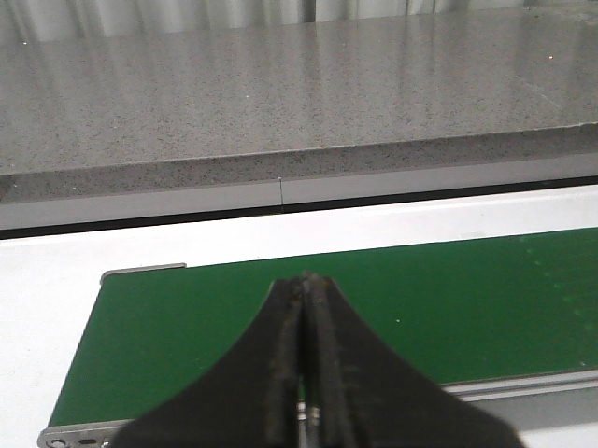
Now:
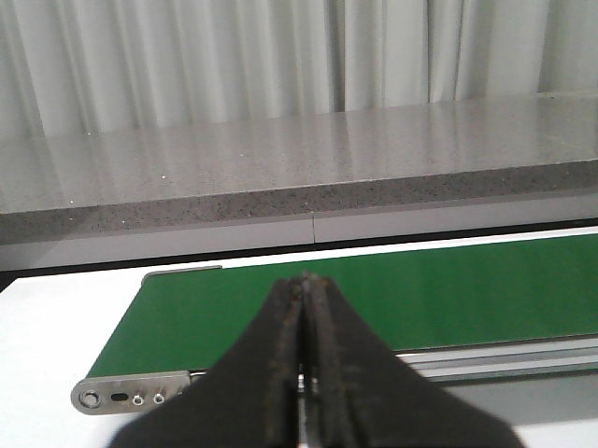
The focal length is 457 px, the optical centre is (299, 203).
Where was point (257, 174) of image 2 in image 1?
[220, 128]
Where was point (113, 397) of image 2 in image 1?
[81, 442]
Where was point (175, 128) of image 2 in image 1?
[123, 39]
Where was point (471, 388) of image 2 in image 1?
hidden
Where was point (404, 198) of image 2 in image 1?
[376, 163]
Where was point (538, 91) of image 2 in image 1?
[523, 4]
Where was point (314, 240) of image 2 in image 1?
[281, 201]
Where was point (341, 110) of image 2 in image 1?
[311, 20]
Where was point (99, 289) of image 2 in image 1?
[56, 262]
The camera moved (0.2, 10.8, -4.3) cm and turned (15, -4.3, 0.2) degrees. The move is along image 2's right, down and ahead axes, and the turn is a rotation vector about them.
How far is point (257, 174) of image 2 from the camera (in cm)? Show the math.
Match in image 1: (220, 128)
Lens distortion: small
Corrected for the turn = (220, 128) rotated by (-15, 4.3, -0.2) degrees = (256, 249)
Shift in y = 249 - 174 = 75 px
Pixels from centre = 249 - 203 = 46 px
Depth = (focal length * move down - pixels from centre * move ahead) / shift = (457 * 10.8 - 46 * (-4.3)) / 75 = (4935.6 - (-197.8)) / 75 = 5133.4 / 75 = 68.4 cm
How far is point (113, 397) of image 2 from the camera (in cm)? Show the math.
Match in image 1: (81, 442)
Lens distortion: small
Corrected for the turn = (81, 442) rotated by (-15, 4.3, -0.2) degrees = (85, 611)
Shift in y = 611 - 397 = 214 px
Pixels from centre = 611 - 203 = 408 px
Depth = (focal length * move down - pixels from centre * move ahead) / shift = (457 * 10.8 - 408 * (-4.3)) / 214 = (4935.6 - (-1754.4)) / 214 = 6690 / 214 = 31.3 cm
